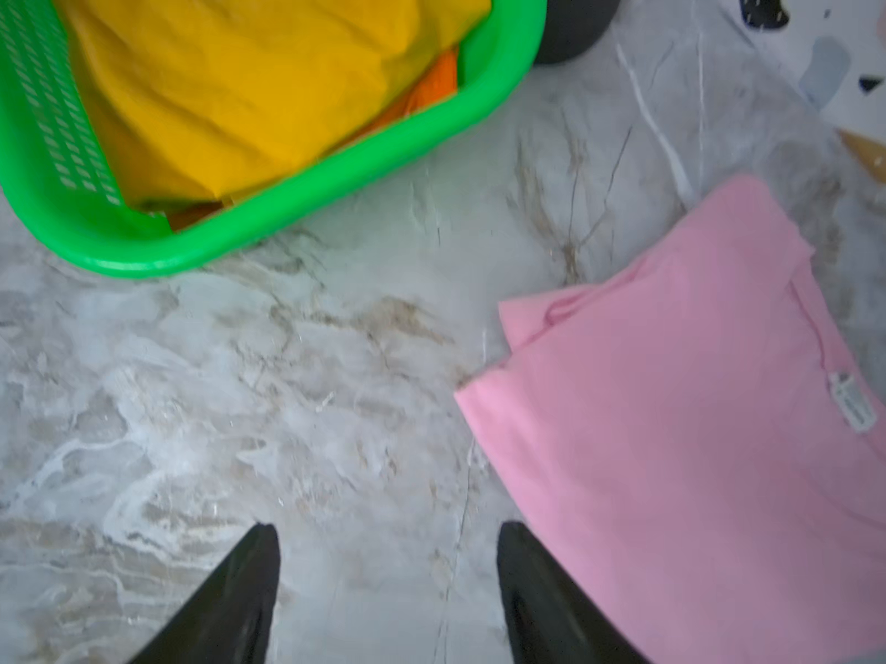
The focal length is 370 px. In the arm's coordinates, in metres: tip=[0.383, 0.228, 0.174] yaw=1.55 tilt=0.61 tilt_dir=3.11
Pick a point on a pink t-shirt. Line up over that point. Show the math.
Pink t-shirt: pixel (736, 522)
Where the gripper would land: (391, 447)
Offset right in the picture ~ 0.227 m
Offset up in the picture ~ -0.044 m
Picture right, in the arm's axes = (cos(yaw), sin(yaw)) = (cos(1.55), sin(1.55)) = (0.021, 1.000)
Picture up, in the arm's axes = (-sin(yaw), cos(yaw)) = (-1.000, 0.021)
Move = offset right * picture right + offset up * picture up = 0.227 * (0.021, 1.000) + (-0.044) * (-1.000, 0.021) = (0.049, 0.226) m
Target = tip + move = (0.383, 0.228) + (0.049, 0.226) = (0.432, 0.454) m
Length of the move = sqrt(0.049**2 + 0.226**2) = 0.231 m
Lined up before moving (within 0.02 m)? 0.231 >= 0.02, so no
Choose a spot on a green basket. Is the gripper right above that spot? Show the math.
Green basket: pixel (5, 37)
Where the gripper would land: (391, 447)
Offset right in the picture ~ -0.189 m
Offset up in the picture ~ 0.192 m
Picture right, in the arm's axes = (cos(yaw), sin(yaw)) = (cos(1.55), sin(1.55)) = (0.021, 1.000)
Picture up, in the arm's axes = (-sin(yaw), cos(yaw)) = (-1.000, 0.021)
Move = offset right * picture right + offset up * picture up = -0.189 * (0.021, 1.000) + 0.192 * (-1.000, 0.021) = (-0.196, -0.185) m
Target = tip + move = (0.383, 0.228) + (-0.196, -0.185) = (0.187, 0.043) m
Length of the move = sqrt((-0.196)**2 + (-0.185)**2) = 0.270 m
Lined up (within 0.02 m)? 0.270 >= 0.02, so no
